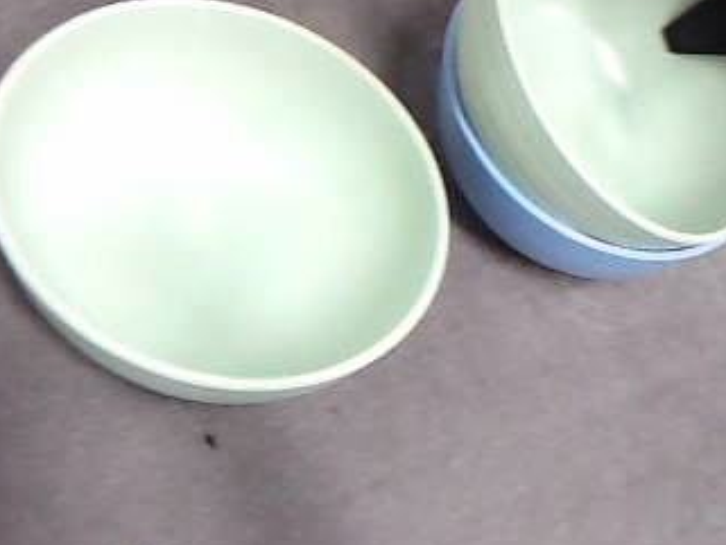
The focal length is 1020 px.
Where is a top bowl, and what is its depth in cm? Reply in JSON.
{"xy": [218, 202], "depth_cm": 36.2}
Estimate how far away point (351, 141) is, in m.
0.361
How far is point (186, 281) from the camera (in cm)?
34.9
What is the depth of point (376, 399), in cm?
36.7
